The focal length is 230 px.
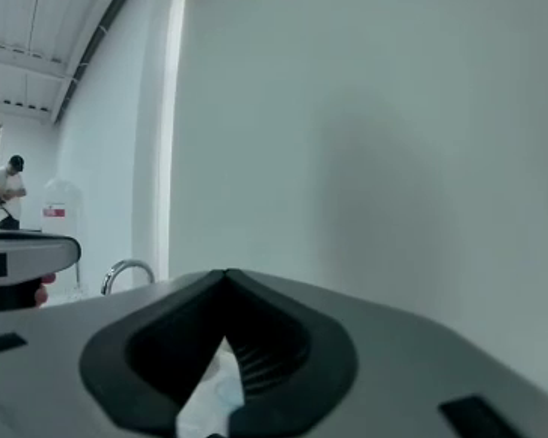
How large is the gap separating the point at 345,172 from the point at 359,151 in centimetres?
5.7

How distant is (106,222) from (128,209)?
0.306m

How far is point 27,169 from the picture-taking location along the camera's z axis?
96.72 inches

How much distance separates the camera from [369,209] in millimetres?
504

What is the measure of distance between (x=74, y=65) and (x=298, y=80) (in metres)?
2.646

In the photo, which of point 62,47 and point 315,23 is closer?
point 315,23

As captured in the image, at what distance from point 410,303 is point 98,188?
1407mm

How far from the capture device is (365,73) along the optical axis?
466 mm

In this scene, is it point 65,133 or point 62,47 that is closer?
point 62,47

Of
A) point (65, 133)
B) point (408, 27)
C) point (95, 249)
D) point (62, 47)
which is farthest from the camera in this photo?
point (65, 133)

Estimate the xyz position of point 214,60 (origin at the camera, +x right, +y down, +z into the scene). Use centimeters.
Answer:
(-21.1, -59.9, 70.5)

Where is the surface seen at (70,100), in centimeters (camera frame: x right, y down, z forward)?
(-289.2, -154.6, 209.8)

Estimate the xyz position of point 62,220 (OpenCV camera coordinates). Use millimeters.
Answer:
(-1541, 116, 1277)

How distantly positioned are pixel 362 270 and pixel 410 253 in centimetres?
10.7

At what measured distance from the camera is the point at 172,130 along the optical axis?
0.850 meters

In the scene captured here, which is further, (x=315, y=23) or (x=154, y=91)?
(x=154, y=91)

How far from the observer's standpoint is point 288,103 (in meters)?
0.575

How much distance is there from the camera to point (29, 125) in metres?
2.316

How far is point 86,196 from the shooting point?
1.199 m

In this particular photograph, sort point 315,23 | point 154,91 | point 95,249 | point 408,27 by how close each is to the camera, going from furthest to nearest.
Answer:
point 95,249 → point 154,91 → point 315,23 → point 408,27

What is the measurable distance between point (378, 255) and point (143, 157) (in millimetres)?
846

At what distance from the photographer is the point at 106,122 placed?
97.6cm

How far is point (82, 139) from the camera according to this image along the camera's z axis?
4.452 feet
